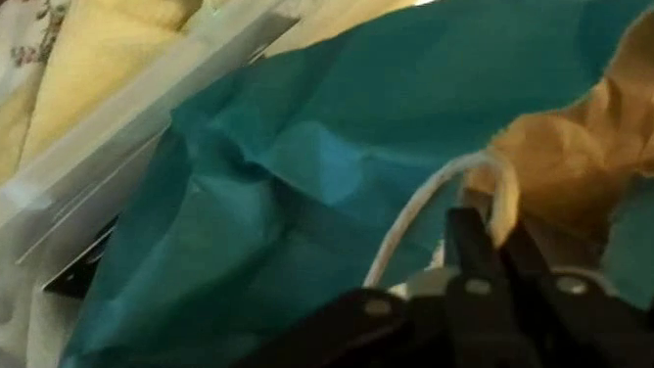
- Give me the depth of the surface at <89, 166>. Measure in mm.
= 253
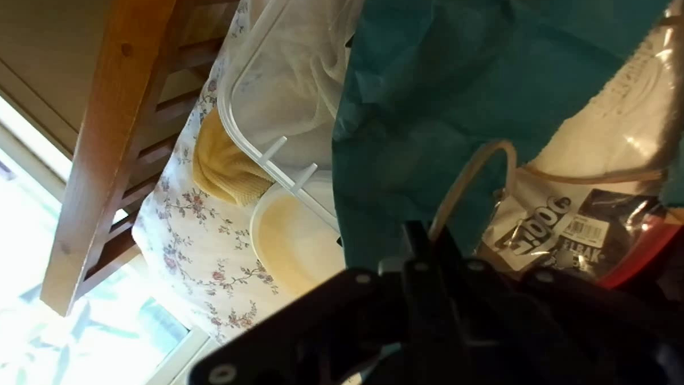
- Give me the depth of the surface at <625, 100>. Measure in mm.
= 215
